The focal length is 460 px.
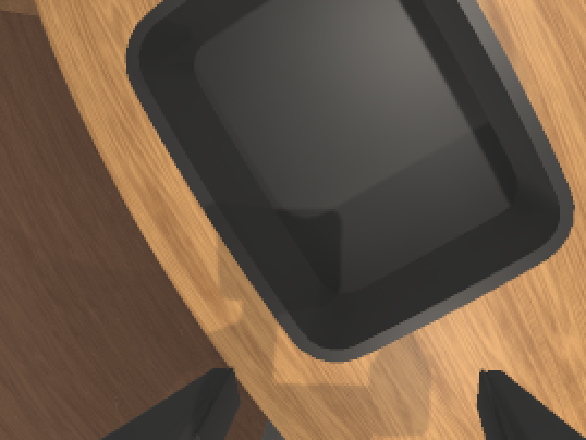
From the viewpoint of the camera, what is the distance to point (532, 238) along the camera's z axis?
191mm

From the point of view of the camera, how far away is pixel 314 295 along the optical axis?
25.1 centimetres

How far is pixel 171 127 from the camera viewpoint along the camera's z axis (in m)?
0.195

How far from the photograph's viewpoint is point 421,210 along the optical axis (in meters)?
0.250

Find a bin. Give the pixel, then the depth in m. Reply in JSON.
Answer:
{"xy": [351, 125], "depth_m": 0.245}

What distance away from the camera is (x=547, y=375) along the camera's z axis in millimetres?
266

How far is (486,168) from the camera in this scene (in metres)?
0.237
